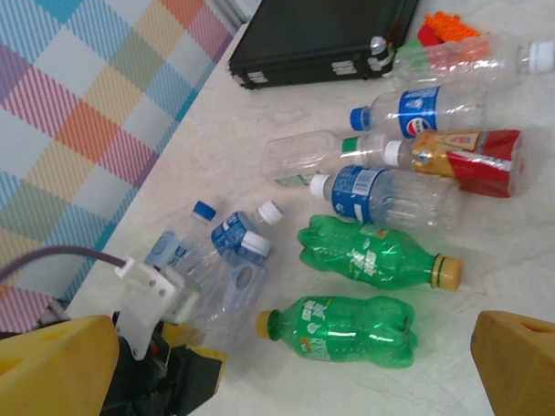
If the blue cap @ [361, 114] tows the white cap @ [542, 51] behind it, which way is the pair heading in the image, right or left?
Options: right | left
left

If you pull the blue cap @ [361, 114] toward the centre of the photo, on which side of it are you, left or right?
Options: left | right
left

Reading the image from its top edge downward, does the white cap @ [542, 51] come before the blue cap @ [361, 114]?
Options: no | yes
yes

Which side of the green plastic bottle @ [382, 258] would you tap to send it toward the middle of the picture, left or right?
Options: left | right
right

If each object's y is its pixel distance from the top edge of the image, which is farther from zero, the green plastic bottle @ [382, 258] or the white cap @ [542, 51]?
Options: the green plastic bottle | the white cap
the green plastic bottle

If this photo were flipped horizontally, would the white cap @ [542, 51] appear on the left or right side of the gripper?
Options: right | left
left

